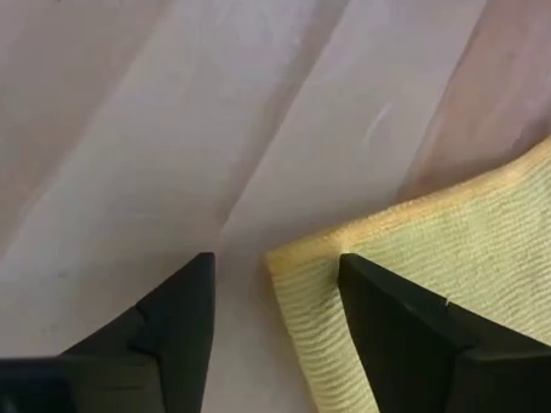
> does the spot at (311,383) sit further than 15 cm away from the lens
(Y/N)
N
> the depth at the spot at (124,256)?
9.8 cm from the camera.
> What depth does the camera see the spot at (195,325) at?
Roughly 7.6 cm.
